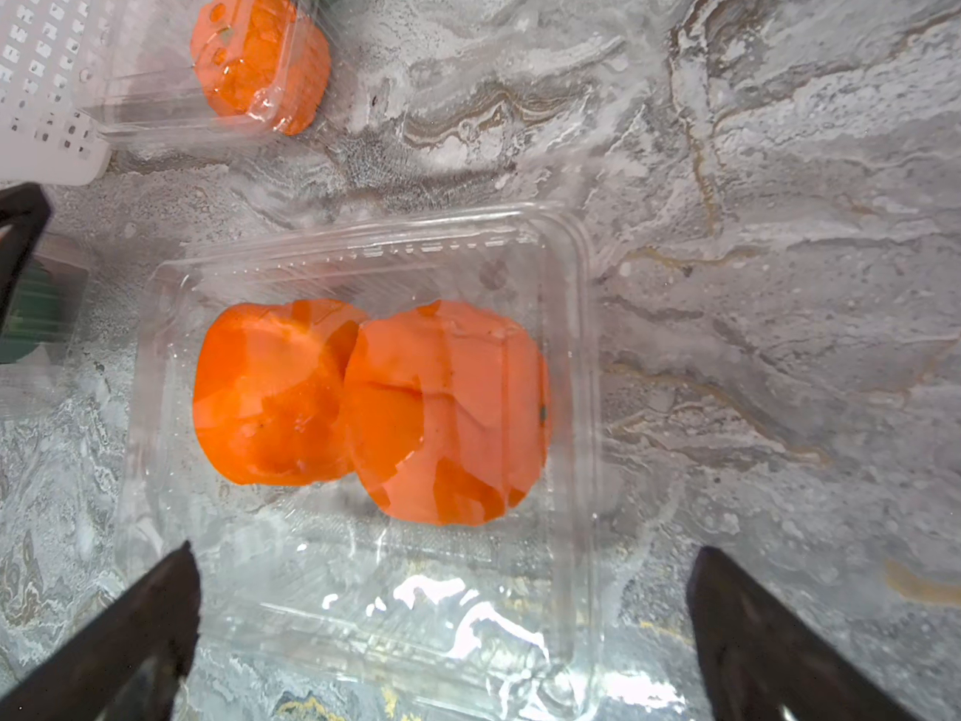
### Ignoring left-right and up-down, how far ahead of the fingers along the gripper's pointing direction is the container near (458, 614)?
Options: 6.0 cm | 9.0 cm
6.0 cm

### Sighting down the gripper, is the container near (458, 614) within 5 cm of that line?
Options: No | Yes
No

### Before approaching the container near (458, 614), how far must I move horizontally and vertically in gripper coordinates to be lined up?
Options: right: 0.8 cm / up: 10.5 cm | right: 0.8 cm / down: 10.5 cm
right: 0.8 cm / down: 10.5 cm

